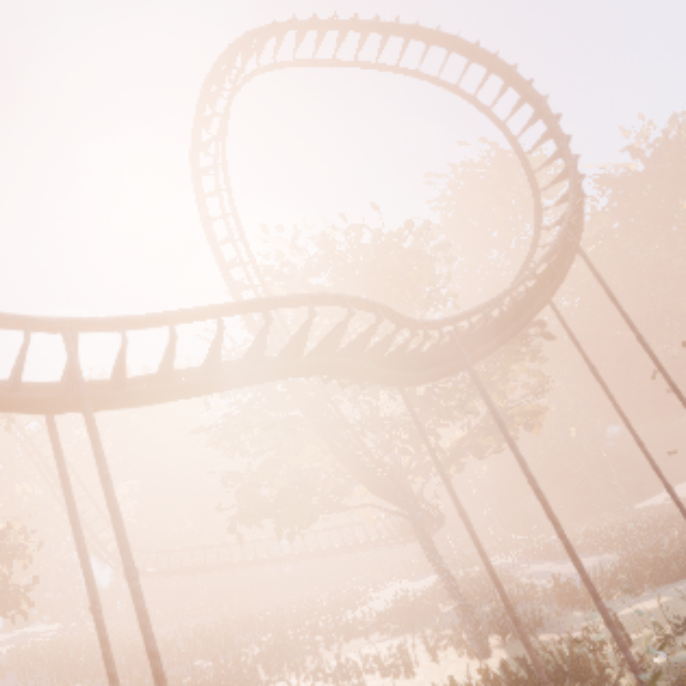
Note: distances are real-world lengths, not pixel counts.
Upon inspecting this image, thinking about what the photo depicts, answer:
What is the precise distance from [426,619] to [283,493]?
15.7 m

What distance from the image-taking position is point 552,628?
1282 inches

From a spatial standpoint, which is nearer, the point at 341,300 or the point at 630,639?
the point at 341,300

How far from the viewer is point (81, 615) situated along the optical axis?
233 feet

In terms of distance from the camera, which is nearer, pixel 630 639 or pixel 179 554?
pixel 630 639

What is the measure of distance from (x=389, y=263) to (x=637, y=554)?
26.7 m

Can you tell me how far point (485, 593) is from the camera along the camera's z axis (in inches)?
1705

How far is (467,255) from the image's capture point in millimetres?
77910

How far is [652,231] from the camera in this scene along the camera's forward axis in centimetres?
7121

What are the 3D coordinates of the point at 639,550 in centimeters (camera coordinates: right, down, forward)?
(1852, 1339, 4987)

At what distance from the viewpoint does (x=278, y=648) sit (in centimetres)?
3767

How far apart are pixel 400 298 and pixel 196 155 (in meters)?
12.2

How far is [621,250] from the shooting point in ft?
236

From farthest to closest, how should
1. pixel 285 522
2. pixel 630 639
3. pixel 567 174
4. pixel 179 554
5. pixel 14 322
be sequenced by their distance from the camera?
pixel 179 554, pixel 285 522, pixel 567 174, pixel 630 639, pixel 14 322

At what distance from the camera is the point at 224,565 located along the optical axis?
160ft

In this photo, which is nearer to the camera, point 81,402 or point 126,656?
point 81,402

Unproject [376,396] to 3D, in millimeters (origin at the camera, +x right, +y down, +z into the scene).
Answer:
(1050, 1999, 27014)

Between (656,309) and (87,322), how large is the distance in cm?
6417

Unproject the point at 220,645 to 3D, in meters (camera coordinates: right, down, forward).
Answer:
(-7.89, 18.89, 43.18)

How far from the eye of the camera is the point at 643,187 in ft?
237

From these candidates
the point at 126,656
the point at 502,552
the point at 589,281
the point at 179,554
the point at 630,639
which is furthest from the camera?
the point at 589,281

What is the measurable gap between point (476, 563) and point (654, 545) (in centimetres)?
1375

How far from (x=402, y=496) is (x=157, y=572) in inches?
928
